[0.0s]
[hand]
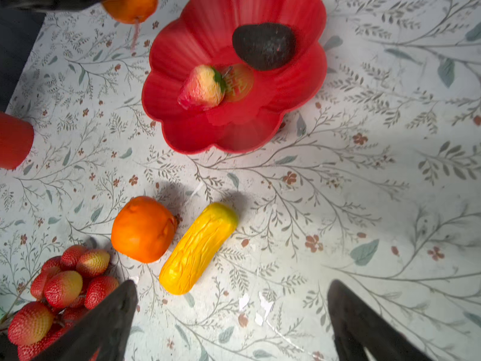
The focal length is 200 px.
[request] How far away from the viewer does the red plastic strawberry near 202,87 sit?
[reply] 26.4 cm.
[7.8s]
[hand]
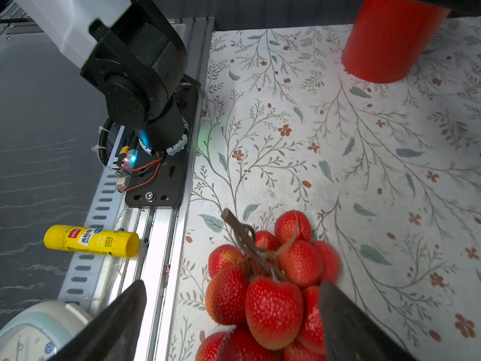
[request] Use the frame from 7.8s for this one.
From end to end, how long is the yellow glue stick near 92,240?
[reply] 10.2 cm.
